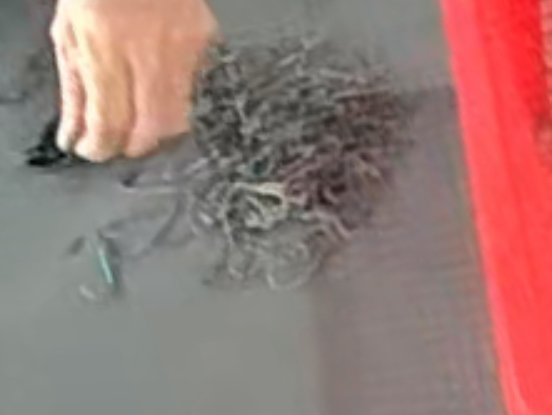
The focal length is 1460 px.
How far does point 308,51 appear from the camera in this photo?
754 millimetres

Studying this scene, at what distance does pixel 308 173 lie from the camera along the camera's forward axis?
0.69 meters

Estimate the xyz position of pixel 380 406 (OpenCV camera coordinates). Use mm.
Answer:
(42, 80, 589)

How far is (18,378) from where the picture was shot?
629mm

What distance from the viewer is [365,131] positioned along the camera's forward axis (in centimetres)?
70.7

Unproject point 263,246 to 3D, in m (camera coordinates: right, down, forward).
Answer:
(-0.005, 0.017, 0.664)

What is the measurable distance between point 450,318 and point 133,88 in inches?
7.16

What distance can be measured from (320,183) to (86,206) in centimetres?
11.2

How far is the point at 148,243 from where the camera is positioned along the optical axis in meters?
0.68

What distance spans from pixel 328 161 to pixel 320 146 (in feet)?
0.04

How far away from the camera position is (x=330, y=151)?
698 millimetres

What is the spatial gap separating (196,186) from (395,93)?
0.11 metres

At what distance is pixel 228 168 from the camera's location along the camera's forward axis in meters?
0.70

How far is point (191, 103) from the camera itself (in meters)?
0.70

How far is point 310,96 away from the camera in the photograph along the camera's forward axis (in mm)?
729

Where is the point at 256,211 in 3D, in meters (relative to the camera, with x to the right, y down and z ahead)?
(-0.009, 0.002, 0.677)

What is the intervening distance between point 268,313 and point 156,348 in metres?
0.05
